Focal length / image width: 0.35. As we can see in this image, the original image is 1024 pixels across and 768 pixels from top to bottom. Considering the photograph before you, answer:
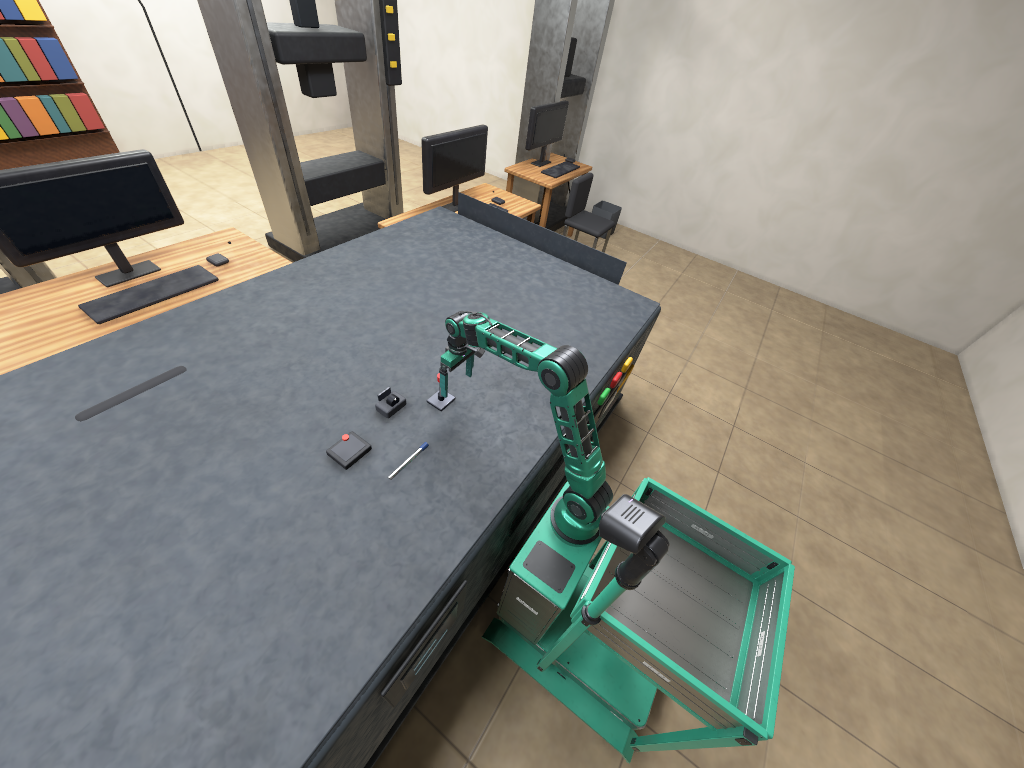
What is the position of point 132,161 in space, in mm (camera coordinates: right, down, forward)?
(-1723, -1010, 1765)

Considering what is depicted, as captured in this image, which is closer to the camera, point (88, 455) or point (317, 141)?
point (88, 455)

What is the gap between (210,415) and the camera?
1.38 metres

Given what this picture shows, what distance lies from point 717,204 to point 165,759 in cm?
552.8

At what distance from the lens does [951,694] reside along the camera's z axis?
6.047ft

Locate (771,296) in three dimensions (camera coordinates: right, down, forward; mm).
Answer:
(2896, -976, 4338)

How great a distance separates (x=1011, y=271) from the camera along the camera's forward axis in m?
3.46

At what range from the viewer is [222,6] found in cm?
236.2

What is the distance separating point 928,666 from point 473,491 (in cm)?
248.7

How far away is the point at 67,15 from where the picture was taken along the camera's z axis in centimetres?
372.8

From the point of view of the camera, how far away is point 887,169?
3.55m

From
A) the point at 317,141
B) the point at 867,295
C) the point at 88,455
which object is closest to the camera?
the point at 88,455

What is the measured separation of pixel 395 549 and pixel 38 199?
2.06 meters

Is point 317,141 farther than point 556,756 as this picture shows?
Yes

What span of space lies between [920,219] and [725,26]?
2549 millimetres

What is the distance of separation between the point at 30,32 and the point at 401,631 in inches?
230.14

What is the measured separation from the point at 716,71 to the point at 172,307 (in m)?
4.95

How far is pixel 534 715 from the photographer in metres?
1.59

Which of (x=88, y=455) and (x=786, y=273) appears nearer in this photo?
(x=88, y=455)

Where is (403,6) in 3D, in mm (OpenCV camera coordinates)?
(-1456, -5064, 5215)

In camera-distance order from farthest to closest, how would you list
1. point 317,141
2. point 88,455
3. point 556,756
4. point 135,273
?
point 317,141, point 135,273, point 556,756, point 88,455

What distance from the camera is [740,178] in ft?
13.74

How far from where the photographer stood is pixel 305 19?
2.77m
